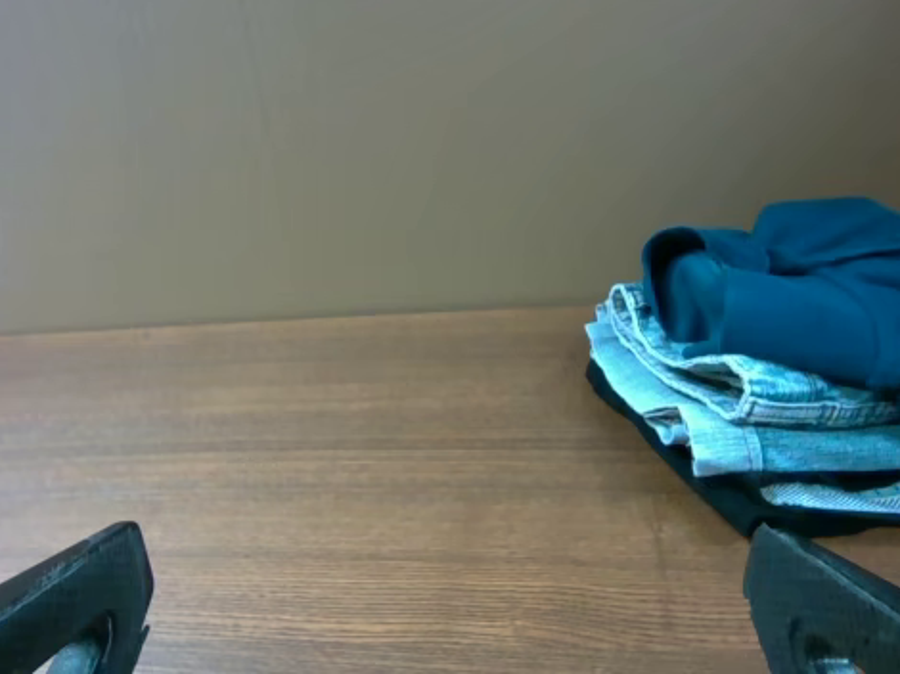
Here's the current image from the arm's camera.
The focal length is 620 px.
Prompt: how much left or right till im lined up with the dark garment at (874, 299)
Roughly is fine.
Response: Right 22 cm

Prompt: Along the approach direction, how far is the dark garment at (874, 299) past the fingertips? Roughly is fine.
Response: Roughly 23 cm

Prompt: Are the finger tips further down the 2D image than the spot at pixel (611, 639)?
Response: No

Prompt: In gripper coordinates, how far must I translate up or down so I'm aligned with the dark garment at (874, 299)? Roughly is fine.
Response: Down 5 cm

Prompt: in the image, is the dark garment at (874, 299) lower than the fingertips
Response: No

